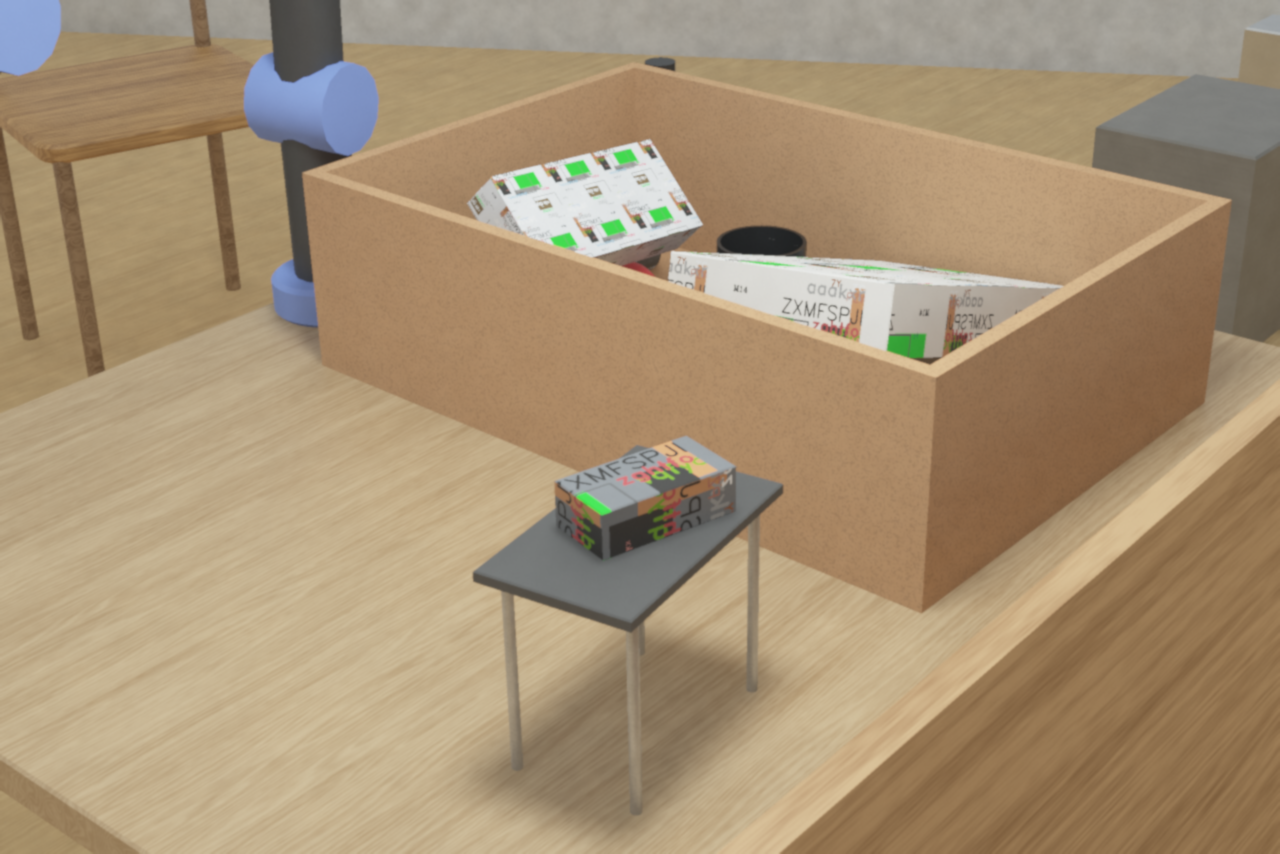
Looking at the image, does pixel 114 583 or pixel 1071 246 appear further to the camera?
pixel 1071 246

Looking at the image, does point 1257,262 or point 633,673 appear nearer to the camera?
point 633,673

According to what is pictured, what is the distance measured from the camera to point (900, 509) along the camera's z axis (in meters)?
1.192

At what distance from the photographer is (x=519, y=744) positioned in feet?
3.491

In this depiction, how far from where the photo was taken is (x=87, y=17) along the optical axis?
5.100 meters

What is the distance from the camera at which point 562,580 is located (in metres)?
0.993

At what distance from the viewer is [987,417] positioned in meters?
1.201

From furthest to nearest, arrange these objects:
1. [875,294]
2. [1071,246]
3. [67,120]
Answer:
[67,120], [1071,246], [875,294]

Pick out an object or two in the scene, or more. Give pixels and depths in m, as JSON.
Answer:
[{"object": "box", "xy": [645, 497], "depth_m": 1.011}]

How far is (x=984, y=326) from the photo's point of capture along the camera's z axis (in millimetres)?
1377

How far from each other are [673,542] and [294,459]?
0.484 metres

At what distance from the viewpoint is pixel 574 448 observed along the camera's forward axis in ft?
4.549

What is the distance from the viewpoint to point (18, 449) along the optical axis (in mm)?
1440

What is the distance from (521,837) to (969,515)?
15.14 inches

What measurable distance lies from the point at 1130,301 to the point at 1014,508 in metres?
0.176

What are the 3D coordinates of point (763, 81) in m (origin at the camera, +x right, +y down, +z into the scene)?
(0.305, -0.852, 4.599)

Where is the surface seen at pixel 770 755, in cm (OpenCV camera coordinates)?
(7.6, 19.0, 108.0)

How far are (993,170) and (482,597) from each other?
579mm
